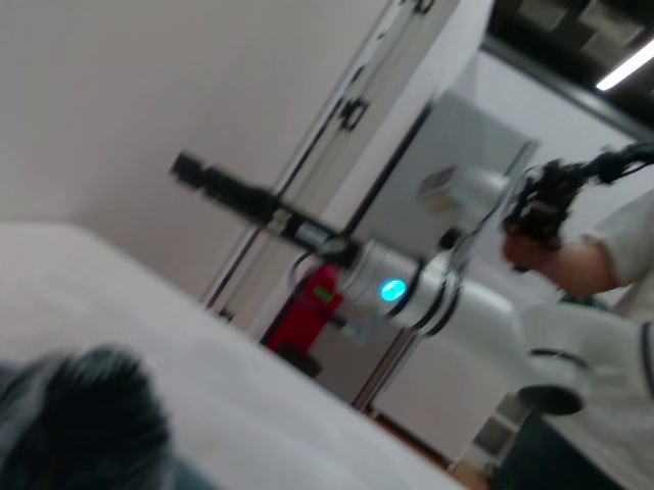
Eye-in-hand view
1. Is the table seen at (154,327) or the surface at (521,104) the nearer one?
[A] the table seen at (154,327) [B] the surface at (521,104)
[A]
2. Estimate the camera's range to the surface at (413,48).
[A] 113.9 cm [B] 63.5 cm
[A]
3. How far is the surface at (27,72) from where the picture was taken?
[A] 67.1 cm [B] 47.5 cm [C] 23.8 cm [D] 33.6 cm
[B]
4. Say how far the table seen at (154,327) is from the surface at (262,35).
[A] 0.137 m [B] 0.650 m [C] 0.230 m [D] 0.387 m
[D]
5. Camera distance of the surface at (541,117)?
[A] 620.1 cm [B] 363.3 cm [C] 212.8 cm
[C]
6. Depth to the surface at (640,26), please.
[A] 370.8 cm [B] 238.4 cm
[B]
